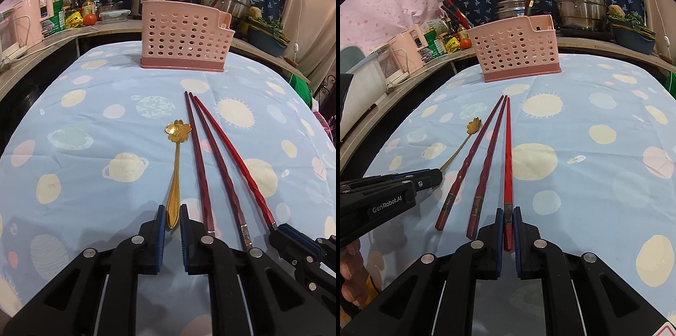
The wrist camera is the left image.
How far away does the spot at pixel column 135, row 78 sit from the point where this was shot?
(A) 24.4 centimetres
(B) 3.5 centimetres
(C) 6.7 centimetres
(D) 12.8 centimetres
(A) 24.4 centimetres
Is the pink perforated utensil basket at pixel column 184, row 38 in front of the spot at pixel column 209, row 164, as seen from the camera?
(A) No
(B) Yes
(A) No
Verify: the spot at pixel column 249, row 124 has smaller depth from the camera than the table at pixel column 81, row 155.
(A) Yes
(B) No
(B) No
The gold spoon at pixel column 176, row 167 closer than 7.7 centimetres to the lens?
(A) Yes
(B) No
(B) No
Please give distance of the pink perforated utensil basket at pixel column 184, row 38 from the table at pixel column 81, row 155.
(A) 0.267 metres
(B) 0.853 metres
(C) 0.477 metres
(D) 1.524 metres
(A) 0.267 metres
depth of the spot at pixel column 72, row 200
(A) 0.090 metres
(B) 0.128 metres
(B) 0.128 metres
